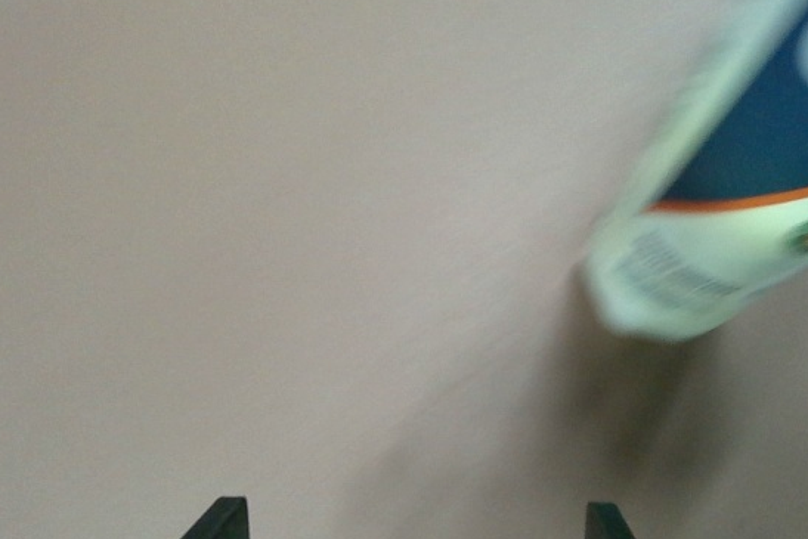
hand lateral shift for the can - Right: 99 millimetres.
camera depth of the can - 164 millimetres.
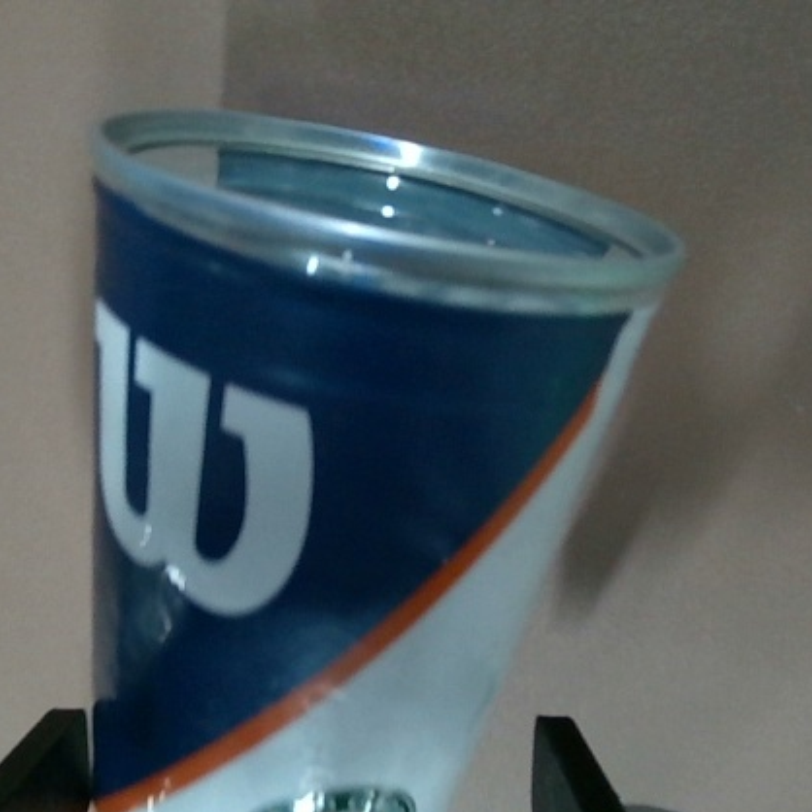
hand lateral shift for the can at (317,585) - Right: 5 millimetres.
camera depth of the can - 97 millimetres.
